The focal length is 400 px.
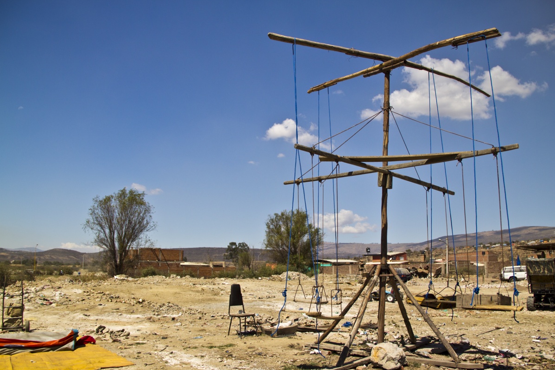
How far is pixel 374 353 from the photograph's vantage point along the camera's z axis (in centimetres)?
733

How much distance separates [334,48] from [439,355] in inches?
255

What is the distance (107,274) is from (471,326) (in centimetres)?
3219

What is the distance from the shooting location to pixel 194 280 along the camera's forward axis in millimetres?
32386

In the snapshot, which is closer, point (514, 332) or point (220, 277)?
point (514, 332)

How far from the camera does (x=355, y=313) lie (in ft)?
51.7

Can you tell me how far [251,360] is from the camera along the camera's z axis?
8.40 metres

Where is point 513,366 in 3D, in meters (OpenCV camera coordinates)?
(4.32, 3.31, 7.31)

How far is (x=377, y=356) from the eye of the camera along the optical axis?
7238 millimetres

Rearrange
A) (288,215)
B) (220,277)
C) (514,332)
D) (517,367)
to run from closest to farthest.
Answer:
(517,367) < (514,332) < (220,277) < (288,215)

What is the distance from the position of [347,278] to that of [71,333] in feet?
104

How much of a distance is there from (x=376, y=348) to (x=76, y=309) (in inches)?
587

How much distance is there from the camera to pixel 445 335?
1088 cm

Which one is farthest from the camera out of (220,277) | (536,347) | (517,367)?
(220,277)

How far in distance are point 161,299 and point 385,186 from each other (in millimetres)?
16437

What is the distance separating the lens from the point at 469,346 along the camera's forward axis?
28.5ft

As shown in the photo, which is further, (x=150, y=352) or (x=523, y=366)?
(x=150, y=352)

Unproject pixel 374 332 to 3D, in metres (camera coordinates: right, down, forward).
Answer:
(2.69, 4.07, 11.01)

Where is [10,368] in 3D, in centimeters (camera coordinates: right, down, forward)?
(-505, 348, 751)

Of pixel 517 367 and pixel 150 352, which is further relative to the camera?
pixel 150 352

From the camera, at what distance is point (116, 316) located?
52.3 feet

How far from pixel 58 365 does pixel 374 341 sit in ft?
22.6

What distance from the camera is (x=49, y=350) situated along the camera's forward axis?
9051mm
